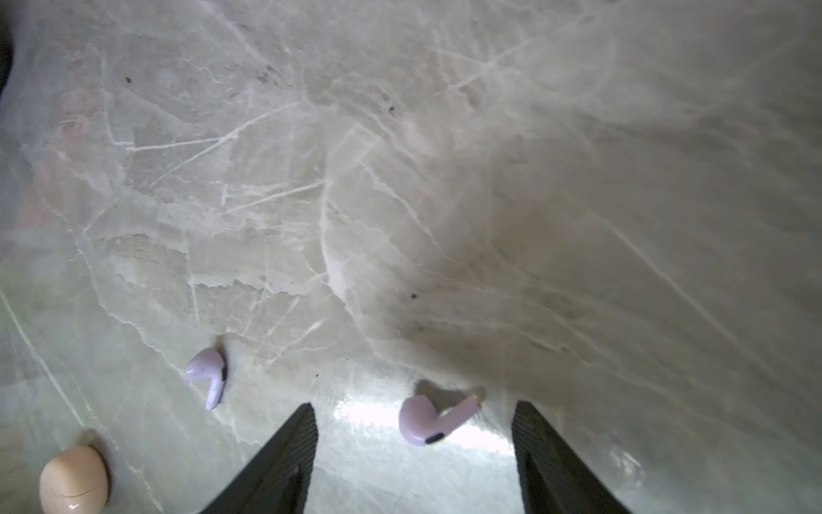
The lavender earbud seen at (206, 365) — how far ahead of the fingertips along the approach axis (m)? No need to be exact.
Answer: 0.05 m
Align with the lavender earbud seen at (206, 365): left or right?
Answer: Left
